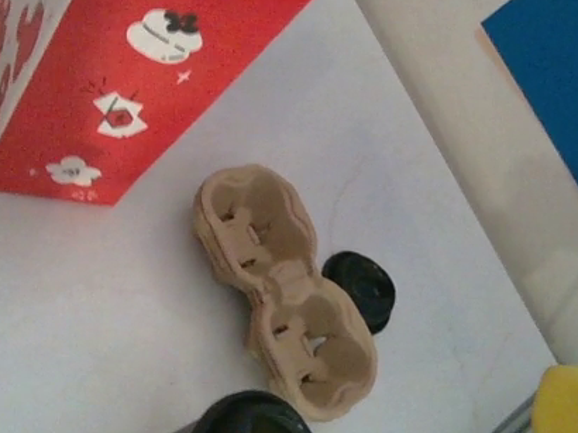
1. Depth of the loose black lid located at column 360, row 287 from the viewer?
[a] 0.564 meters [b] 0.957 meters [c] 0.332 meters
a
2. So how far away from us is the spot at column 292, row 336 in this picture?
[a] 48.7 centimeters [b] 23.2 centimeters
a
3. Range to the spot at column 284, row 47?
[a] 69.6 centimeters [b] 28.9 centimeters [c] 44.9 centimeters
a
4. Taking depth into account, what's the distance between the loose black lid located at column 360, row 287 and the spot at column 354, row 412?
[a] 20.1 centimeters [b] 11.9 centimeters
b
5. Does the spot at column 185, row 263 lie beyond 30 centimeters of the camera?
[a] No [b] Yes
b
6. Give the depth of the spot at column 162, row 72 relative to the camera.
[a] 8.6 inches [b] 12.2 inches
b
